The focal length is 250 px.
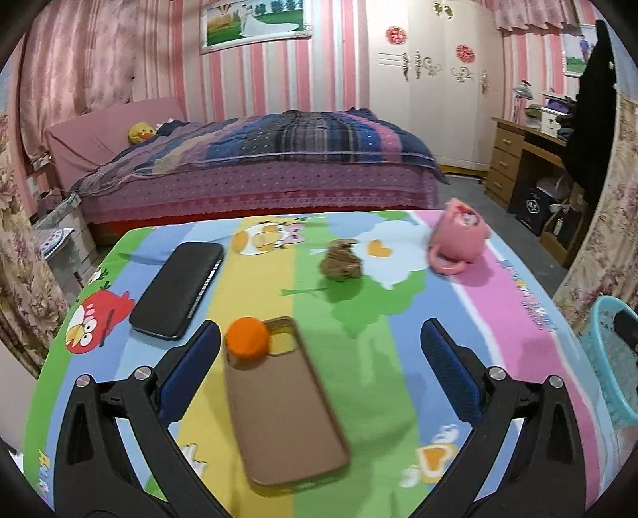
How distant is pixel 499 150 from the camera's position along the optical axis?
1555 mm

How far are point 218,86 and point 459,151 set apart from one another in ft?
9.344

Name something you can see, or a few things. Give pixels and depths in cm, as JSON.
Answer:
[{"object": "brown phone case", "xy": [287, 407], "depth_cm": 16.5}, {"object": "black phone", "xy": [178, 291], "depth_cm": 25.2}, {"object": "cartoon-print table", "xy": [499, 319], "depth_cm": 21.7}, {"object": "tipped pink mug", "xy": [459, 243], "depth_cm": 27.5}, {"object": "orange scrap", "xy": [246, 337], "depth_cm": 20.3}, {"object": "crumpled brown wad", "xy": [342, 262], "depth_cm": 26.5}]

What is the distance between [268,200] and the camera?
1046 millimetres

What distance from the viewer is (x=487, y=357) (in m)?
0.183

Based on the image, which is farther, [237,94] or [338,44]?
[237,94]

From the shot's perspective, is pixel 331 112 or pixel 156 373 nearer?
pixel 156 373

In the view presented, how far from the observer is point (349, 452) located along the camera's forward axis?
0.429 ft

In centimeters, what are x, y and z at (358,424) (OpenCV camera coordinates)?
(3.0, 13.0, 15.2)

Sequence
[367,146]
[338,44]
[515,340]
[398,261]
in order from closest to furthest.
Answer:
1. [515,340]
2. [398,261]
3. [367,146]
4. [338,44]

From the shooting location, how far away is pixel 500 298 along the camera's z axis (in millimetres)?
240

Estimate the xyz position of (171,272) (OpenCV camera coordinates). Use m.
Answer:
(-0.190, 0.025, 0.276)

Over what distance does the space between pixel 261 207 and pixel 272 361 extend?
0.940 m

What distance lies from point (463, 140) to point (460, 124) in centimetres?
18.4

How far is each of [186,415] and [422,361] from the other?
8.35 inches

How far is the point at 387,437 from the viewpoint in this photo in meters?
0.141

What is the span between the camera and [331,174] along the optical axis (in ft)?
3.226

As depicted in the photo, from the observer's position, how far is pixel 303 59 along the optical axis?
2.152 metres
